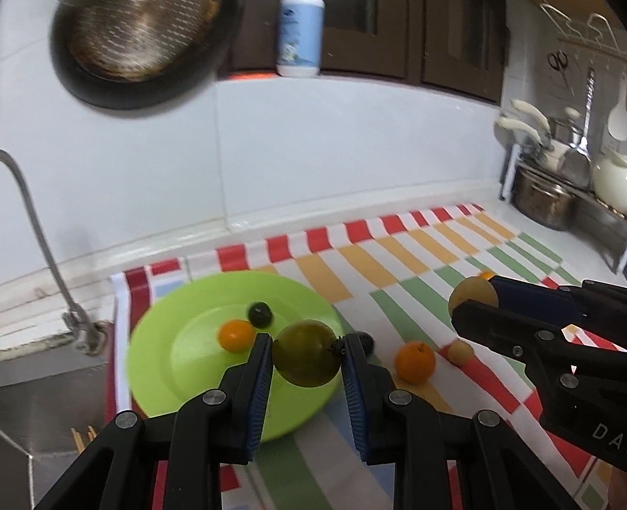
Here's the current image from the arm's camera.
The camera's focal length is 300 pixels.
Query: The small orange fruit near [237, 334] closer than 41 centimeters to the lens? Format: JSON
Result: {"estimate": true}
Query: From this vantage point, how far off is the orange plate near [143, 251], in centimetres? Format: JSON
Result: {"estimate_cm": null}
Query: Give the pixel coordinates of an olive-green round fruit. Format: JSON
Result: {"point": [304, 353]}
Query: For this image, determine the depth of the spot at pixel [380, 191]. In centimetres, please. Format: JSON
Result: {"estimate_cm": 51.2}
Query: Find a small tan fruit. Give the pixel, then the depth in centimetres. Format: JSON
Result: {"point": [461, 352], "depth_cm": 26.2}
Query: Find the lime-green plate. Give the pixel, then the depth in centimetres. Format: JSON
Result: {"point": [164, 362], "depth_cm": 25.1}
Query: Please tell me the depth of the spot at pixel [220, 294] as seen from the camera. In centimetres, please. Format: JSON
Result: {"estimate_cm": 33.7}
